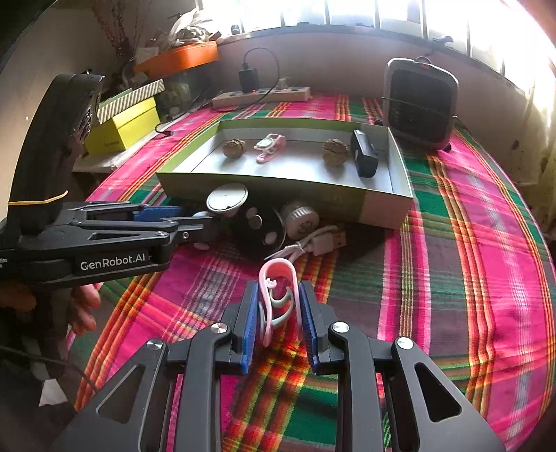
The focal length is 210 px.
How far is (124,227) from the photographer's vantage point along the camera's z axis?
0.312 ft

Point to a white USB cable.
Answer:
(313, 243)

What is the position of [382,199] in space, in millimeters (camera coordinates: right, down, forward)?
(77, -25, 140)

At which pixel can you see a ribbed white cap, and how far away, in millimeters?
(300, 217), 147 millimeters

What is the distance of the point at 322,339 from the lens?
0.237ft

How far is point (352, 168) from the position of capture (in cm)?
22.1

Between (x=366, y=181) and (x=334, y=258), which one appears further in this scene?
(x=366, y=181)

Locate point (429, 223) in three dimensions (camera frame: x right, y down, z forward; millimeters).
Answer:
(141, -9, 160)

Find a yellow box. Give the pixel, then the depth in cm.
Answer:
[122, 128], 37.4 cm

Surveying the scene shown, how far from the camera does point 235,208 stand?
154 millimetres

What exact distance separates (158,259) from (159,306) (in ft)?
0.22

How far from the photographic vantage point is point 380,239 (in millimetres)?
157

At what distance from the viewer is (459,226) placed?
15.3 cm

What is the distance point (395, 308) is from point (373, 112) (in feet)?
1.34

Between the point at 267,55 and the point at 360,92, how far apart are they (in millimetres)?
305

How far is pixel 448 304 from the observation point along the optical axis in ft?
0.36

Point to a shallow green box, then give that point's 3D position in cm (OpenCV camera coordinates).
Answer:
[382,204], at (7.8, -2.1, 14.4)

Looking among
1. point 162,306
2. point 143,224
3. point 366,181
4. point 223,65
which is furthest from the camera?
point 223,65

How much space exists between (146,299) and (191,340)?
0.10 m

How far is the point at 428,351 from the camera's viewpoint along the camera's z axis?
3.69 inches

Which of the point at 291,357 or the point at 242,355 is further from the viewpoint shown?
the point at 291,357
